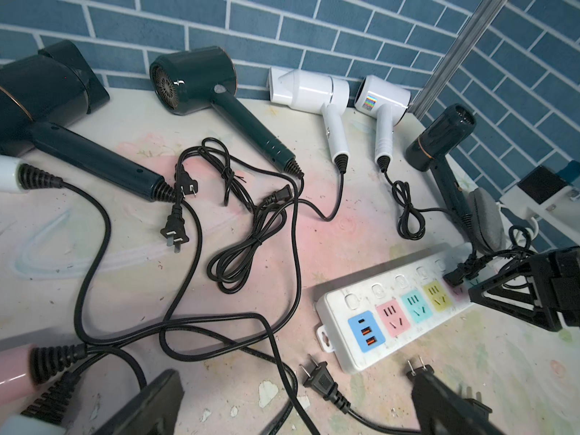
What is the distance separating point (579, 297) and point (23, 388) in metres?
0.429

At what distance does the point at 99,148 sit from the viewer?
0.275 m

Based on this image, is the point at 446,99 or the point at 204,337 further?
the point at 446,99

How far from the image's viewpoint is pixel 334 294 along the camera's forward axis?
26.0cm

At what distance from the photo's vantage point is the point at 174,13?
371mm

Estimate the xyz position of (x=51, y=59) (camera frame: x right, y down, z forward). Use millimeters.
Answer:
(-265, -165, 293)

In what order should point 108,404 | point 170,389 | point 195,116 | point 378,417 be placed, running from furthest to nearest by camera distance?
point 195,116 > point 378,417 > point 108,404 > point 170,389

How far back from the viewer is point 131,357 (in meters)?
0.196

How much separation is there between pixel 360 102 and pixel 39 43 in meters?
0.526

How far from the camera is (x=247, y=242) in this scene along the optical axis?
28.3cm

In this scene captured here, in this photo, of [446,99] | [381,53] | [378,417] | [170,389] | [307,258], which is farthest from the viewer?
[446,99]

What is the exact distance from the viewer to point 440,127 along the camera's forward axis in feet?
1.472

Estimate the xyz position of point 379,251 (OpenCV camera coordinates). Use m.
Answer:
(0.133, 0.048, 0.353)

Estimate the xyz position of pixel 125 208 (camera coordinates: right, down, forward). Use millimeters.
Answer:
(-182, -8, 280)

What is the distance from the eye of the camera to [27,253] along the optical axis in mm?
229

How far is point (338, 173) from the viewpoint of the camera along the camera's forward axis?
426 mm

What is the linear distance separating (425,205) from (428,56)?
1.236ft

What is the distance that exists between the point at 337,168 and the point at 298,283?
23.1cm

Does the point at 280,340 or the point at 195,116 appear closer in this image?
the point at 280,340

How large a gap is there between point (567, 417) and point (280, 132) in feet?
1.845

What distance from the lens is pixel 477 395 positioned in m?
0.271

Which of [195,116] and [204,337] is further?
[195,116]

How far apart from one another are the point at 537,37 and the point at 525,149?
0.665ft
